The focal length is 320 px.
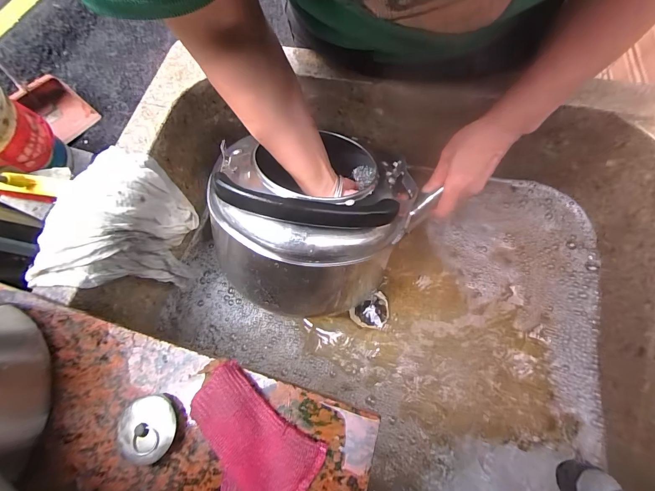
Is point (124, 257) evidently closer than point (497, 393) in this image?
Yes

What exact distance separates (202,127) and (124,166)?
0.129 m

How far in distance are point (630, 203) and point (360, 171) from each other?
0.999ft

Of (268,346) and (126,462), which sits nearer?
(126,462)

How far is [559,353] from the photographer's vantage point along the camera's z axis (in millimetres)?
387

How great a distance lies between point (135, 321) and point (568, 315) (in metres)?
0.533

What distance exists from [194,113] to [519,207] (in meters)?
0.461

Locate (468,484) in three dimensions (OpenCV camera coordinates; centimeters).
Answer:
(15.3, 26.0, 35.0)

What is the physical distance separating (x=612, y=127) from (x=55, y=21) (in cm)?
206.8

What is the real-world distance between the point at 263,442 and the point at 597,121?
44.5 cm

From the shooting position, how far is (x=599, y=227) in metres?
0.411

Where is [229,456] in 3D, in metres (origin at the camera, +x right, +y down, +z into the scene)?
(-0.067, 0.143, 0.219)

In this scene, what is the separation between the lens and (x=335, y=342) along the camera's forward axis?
419mm

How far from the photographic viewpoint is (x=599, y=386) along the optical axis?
14.05 inches

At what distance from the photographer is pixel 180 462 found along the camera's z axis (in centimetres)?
24.0

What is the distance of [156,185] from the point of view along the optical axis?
369mm

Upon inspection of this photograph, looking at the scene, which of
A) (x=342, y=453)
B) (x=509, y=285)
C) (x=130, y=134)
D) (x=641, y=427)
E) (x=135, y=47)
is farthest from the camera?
(x=135, y=47)

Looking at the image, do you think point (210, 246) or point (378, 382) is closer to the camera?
point (378, 382)

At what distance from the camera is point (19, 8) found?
1.581 m

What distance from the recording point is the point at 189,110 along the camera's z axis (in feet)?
1.351

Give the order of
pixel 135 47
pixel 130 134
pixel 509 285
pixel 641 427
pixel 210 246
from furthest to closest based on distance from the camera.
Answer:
pixel 135 47 > pixel 210 246 > pixel 509 285 > pixel 130 134 > pixel 641 427

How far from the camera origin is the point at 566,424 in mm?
358

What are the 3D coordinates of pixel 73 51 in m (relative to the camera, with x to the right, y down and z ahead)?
(-1.126, -0.860, 1.428)
